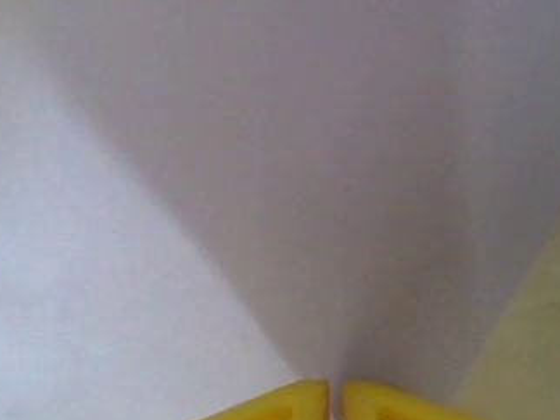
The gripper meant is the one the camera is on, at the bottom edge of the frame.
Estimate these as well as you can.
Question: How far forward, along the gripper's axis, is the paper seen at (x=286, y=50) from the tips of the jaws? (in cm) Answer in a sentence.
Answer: In the pointing direction, the distance still to close between the jaws and the paper seen at (x=286, y=50) is 2 cm.

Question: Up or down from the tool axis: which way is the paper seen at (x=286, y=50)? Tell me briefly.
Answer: Move up.

